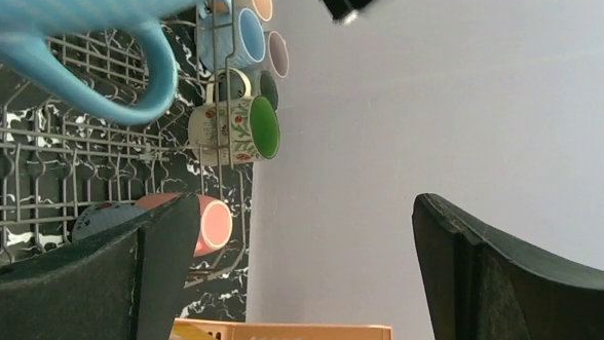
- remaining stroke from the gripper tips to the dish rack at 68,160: 18.5 cm
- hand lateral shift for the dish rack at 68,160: Left by 26.2 cm
